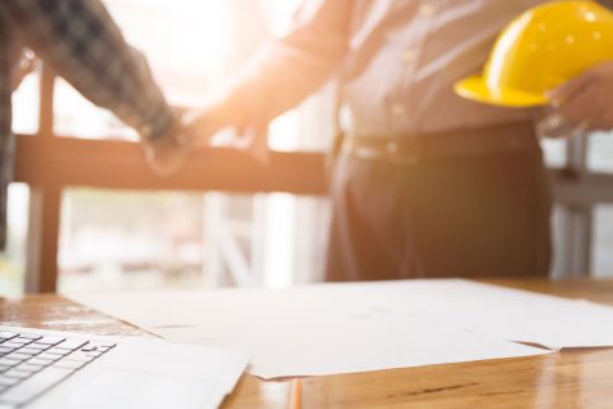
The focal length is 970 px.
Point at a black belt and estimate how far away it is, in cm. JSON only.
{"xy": [444, 143], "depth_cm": 170.7}
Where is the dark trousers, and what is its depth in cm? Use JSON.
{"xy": [440, 218], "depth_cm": 172.8}
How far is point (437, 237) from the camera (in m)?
1.73
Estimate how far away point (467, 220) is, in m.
1.72
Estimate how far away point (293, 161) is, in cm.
214.5
